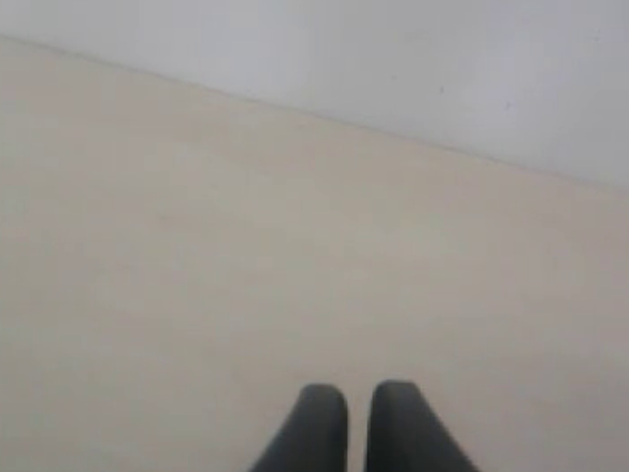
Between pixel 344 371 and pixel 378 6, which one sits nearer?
pixel 344 371

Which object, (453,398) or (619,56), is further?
(619,56)

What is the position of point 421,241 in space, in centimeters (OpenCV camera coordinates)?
(7.1, 0.4, 58.1)

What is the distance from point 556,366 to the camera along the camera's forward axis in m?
0.495

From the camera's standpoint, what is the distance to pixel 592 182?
28.51 inches

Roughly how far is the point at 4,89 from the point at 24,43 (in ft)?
0.290

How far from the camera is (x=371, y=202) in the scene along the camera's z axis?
61.2 centimetres

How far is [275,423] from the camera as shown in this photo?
16.10 inches

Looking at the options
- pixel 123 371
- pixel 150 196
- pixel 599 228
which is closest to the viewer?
pixel 123 371

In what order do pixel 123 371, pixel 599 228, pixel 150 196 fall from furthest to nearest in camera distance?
pixel 599 228 → pixel 150 196 → pixel 123 371

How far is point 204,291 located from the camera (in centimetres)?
48.3

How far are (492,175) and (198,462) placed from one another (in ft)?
1.300

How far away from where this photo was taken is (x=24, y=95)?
63.2 centimetres

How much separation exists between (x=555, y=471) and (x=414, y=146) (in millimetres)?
343

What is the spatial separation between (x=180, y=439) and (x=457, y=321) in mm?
191

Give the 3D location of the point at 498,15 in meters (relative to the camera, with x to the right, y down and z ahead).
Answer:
(0.138, -0.166, 0.655)

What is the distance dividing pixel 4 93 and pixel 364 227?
26.8cm

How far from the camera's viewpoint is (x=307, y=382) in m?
0.438

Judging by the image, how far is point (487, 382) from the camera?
18.45 inches

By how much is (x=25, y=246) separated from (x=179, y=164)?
140 mm

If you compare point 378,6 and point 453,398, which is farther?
point 378,6

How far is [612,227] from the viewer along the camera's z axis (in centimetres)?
66.6

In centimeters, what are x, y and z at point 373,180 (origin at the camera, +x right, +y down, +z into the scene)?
(4.3, -4.1, 64.1)
